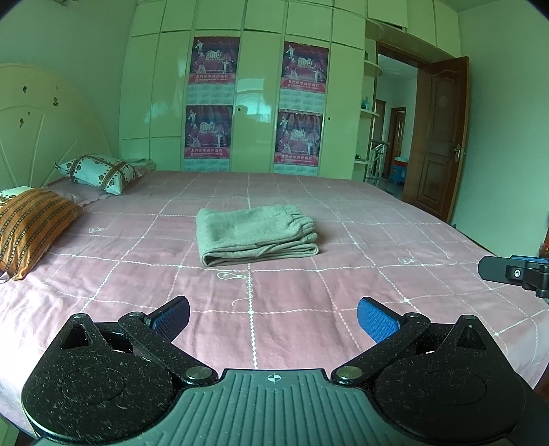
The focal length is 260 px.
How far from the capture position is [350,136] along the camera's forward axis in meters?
2.027

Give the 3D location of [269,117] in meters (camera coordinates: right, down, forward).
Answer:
(-0.044, -0.966, 1.882)

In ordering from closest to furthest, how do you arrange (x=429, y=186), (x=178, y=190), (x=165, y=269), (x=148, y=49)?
(x=165, y=269)
(x=178, y=190)
(x=148, y=49)
(x=429, y=186)

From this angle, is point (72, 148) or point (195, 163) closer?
point (72, 148)

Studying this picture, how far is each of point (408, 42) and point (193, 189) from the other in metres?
2.633

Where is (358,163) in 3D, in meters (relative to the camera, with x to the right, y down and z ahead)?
(0.829, -0.748, 2.388)

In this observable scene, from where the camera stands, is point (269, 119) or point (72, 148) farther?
point (269, 119)

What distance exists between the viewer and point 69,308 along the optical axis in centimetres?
32.8

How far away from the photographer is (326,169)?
2116 mm

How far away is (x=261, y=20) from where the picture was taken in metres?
1.508

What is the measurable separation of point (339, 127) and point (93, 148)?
74.66 inches

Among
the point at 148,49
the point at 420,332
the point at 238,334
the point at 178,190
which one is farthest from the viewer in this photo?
the point at 148,49

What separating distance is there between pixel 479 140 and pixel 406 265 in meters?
2.295

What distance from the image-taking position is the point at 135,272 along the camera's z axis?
1.545ft

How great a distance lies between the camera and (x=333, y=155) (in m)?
2.079

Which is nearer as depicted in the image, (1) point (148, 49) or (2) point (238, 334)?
(2) point (238, 334)

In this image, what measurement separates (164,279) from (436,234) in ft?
2.812

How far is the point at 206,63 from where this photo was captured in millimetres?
1622

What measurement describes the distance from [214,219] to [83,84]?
1413mm

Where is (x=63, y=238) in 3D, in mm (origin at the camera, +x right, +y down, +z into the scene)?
(-605, -2, 554)

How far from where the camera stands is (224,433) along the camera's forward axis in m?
0.041

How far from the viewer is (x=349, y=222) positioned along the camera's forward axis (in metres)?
0.835

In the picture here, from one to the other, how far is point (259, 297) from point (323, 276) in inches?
6.00
